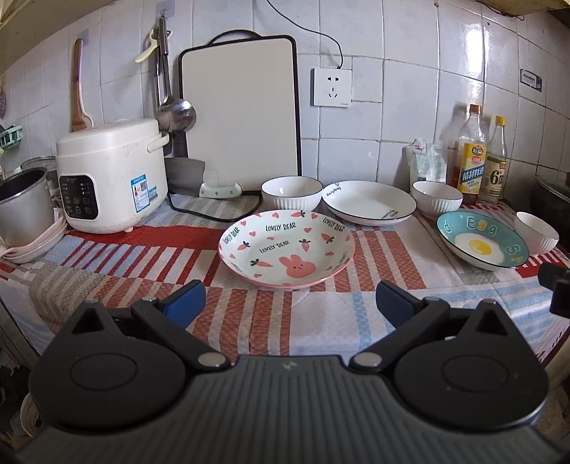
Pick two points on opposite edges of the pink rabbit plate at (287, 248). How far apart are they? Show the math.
True span: about 19.5 cm
Opposite edges: (219, 242), (352, 256)
Span in the image = sqrt((352 - 219)^2 + (256 - 242)^2) = 134 px
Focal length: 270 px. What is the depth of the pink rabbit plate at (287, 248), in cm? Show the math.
Distance = focal length * true span / span in the image = 270 * 19.5 / 134 = 39.3 cm
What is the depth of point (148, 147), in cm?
47.0
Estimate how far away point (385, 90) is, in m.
0.542
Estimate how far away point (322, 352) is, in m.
0.260
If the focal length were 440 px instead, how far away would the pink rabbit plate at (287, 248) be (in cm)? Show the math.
Distance = focal length * true span / span in the image = 440 * 19.5 / 134 = 64.0 cm
